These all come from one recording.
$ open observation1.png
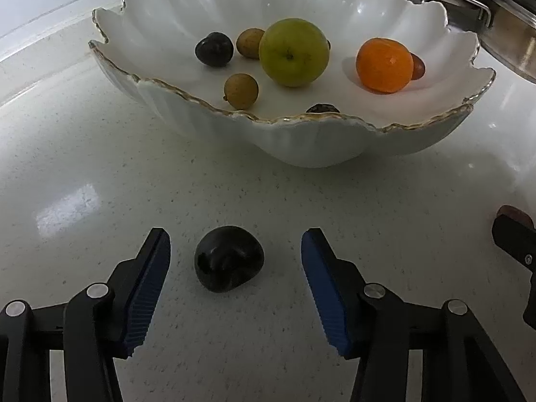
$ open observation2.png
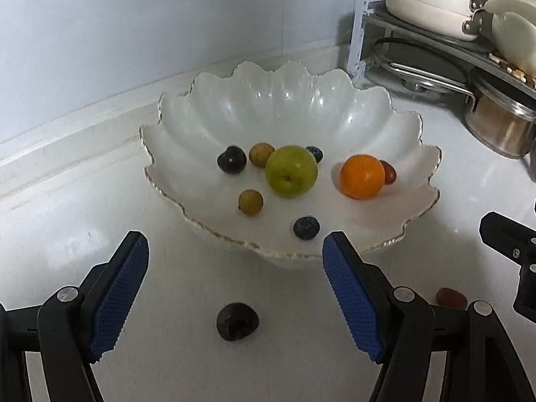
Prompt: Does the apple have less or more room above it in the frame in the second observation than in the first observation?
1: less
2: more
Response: 2

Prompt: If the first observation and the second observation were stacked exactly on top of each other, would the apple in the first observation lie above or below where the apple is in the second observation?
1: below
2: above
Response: 2

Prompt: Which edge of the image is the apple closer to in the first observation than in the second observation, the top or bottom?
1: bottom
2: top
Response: 2

